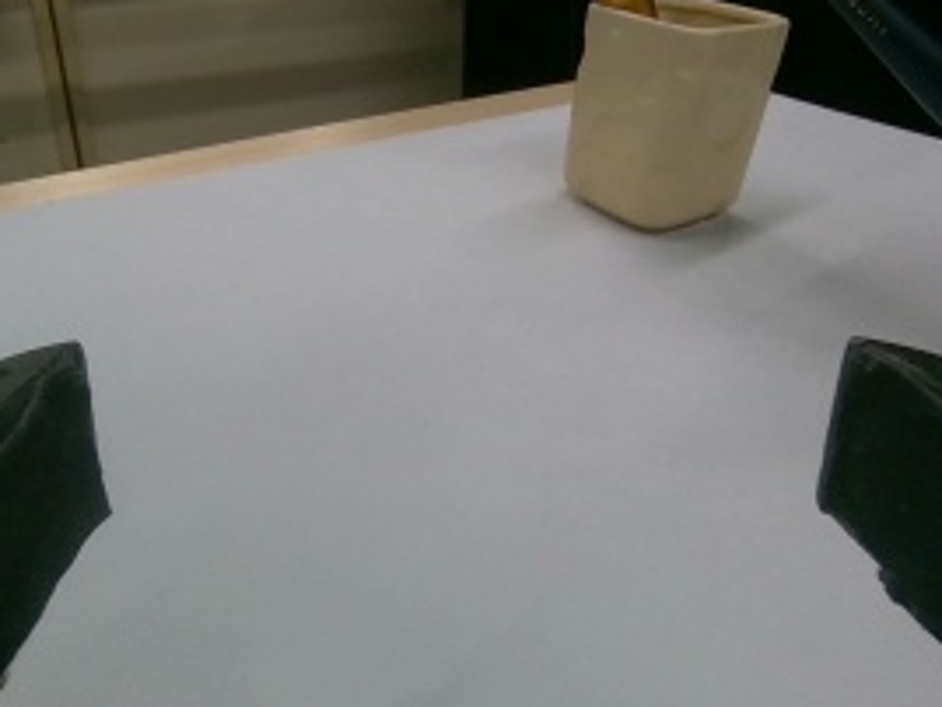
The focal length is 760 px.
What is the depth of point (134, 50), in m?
1.479
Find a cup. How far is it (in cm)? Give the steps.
Location: (677, 68)
Opposite edges: (575, 94), (757, 130)
Apparent span = sqrt((757 - 575)^2 + (130 - 94)^2) = 186 px
Real span: about 9.7 cm
Depth = focal length * real span / apparent span = 760 * 9.7 / 186 = 39.6 cm
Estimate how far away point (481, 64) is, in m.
1.461
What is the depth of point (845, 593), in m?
0.219
